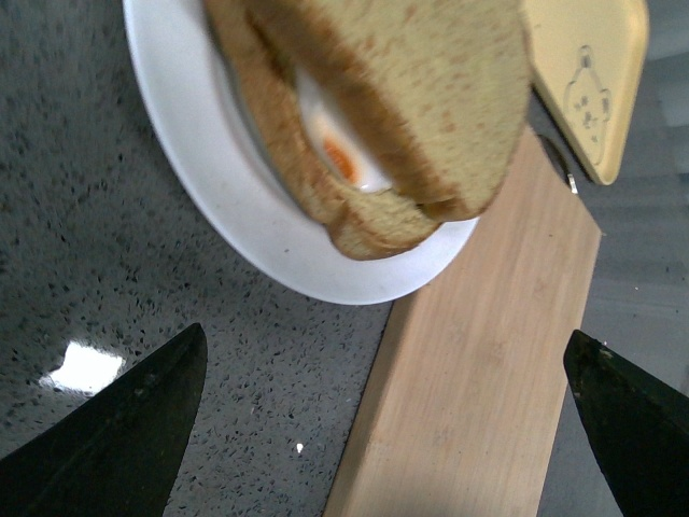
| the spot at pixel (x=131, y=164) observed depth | 15 cm |
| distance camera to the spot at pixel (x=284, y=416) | 20 cm |
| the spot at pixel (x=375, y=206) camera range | 18 cm |
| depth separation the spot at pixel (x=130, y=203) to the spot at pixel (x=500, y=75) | 4 cm |
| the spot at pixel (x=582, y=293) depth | 39 cm |
